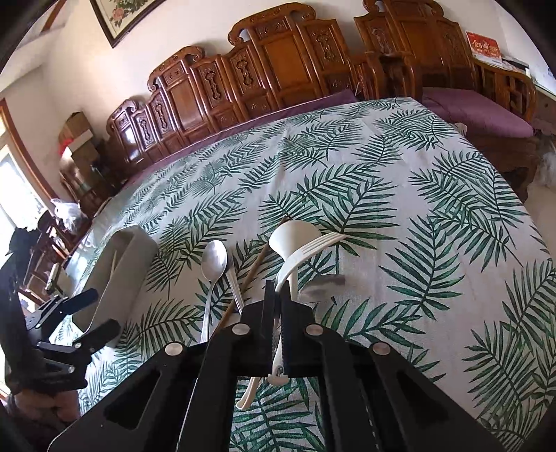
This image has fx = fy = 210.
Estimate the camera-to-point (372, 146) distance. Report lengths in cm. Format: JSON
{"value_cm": 30}
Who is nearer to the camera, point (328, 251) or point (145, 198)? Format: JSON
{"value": "point (328, 251)"}
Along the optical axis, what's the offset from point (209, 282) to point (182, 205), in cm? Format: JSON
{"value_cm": 16}
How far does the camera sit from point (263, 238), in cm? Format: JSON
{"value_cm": 25}
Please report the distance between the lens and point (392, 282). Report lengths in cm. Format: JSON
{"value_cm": 16}
